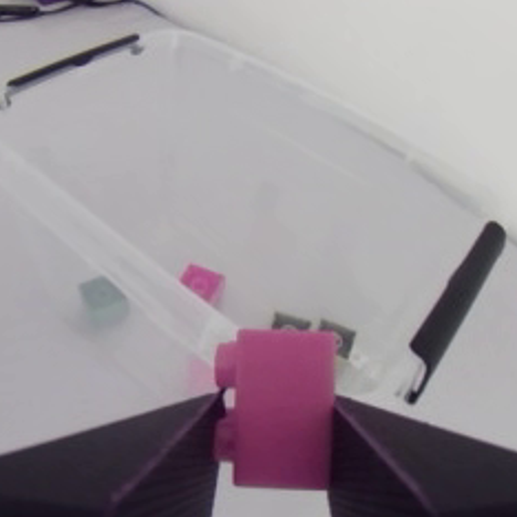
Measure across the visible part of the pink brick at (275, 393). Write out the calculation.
Physical span: about 3.2 cm
Edges: (275, 330), (275, 487)
Span in pixels = 487 - 330 = 157 px
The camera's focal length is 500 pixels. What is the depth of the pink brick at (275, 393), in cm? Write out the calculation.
Distance = focal length * physical span / span in pixels = 500 * 3.2 / 157 = 10.2 cm
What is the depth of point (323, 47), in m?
0.612
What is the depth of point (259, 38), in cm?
68.3
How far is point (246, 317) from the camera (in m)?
0.401
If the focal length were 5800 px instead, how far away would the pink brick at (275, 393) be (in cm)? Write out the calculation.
Distance = focal length * physical span / span in pixels = 5800 * 3.2 / 157 = 118.2 cm
